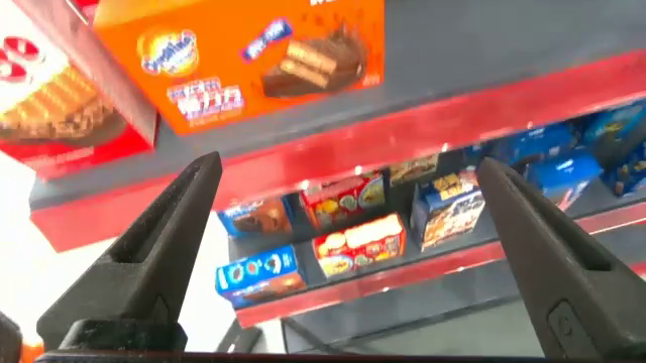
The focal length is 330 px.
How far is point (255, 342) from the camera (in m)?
1.001
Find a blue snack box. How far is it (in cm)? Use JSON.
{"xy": [258, 277], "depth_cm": 51.7}
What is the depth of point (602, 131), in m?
0.589
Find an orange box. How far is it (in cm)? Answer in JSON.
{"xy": [227, 61], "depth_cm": 21.7}
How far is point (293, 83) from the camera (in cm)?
24.4
